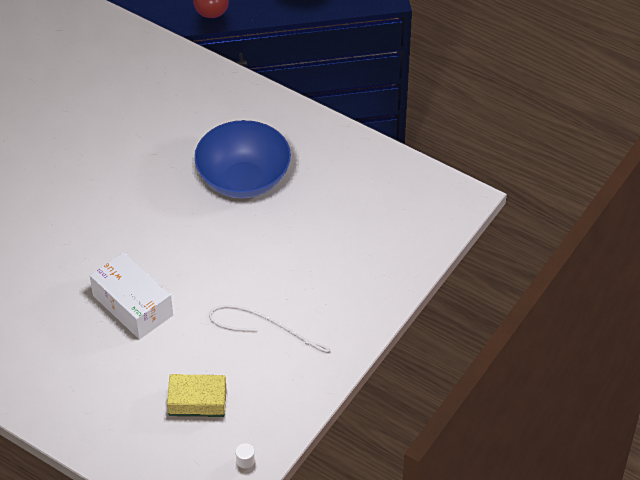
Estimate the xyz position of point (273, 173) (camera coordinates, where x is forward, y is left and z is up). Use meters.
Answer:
(3.025, 0.083, 0.119)

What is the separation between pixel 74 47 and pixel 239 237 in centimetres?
57.5

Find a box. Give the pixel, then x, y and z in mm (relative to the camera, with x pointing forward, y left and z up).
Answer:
[131, 295], at (2796, 312, -92)

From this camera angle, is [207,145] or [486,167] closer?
[207,145]

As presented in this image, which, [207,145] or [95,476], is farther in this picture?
[207,145]

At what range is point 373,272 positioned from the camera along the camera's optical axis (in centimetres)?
289.9

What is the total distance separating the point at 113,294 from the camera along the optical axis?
2.798 meters

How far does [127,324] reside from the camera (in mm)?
2814

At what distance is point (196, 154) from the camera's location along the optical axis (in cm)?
299.1

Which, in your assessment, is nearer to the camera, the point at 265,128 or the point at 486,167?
the point at 265,128

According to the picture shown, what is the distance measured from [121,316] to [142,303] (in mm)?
53

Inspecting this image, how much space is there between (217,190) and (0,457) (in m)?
1.021

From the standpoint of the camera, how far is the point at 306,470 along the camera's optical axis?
3.623m

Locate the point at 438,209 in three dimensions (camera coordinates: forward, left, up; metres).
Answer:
(2.988, -0.210, 0.054)

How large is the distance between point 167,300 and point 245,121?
412 mm

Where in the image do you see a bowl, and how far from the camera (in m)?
(242, 158), 3.057 m

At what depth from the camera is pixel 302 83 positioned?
383.9cm

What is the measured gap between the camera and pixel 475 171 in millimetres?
4156

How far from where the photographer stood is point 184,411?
8.871ft
